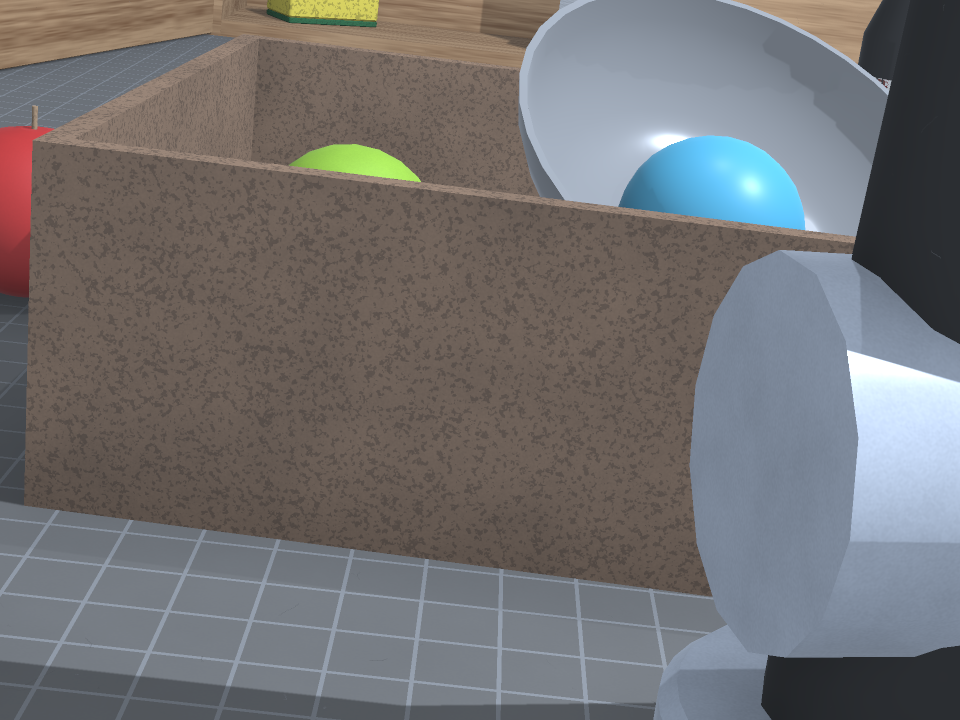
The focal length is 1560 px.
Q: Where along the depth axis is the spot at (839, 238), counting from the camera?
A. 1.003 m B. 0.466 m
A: B
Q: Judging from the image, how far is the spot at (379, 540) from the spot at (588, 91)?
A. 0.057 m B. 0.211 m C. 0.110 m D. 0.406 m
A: B
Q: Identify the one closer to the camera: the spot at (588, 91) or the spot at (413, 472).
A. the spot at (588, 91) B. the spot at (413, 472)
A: B
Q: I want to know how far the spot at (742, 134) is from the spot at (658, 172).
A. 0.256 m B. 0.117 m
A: B
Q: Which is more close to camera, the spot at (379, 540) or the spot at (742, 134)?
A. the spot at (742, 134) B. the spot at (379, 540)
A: B
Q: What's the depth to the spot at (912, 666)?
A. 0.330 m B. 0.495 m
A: A
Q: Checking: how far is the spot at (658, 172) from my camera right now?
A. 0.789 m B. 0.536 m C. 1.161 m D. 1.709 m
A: B
